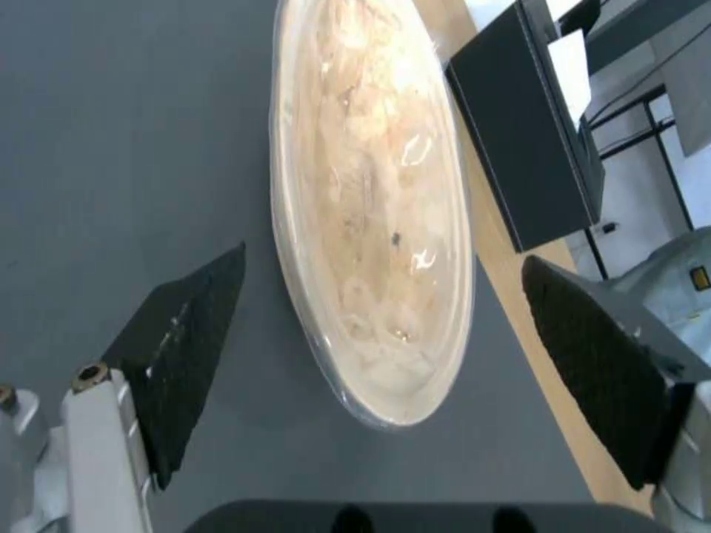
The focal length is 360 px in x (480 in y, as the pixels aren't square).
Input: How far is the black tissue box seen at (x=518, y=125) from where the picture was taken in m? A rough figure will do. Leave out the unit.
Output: 0.38
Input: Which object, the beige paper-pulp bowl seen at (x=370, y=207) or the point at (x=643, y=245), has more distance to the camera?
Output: point at (x=643, y=245)
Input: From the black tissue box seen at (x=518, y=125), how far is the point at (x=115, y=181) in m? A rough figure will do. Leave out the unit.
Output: 0.37
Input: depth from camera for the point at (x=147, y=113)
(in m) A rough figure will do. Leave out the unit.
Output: 0.18
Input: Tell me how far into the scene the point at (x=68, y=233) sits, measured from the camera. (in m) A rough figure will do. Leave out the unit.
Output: 0.15
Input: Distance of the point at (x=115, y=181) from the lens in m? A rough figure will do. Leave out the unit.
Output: 0.16
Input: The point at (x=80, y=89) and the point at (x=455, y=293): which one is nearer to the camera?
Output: point at (x=80, y=89)
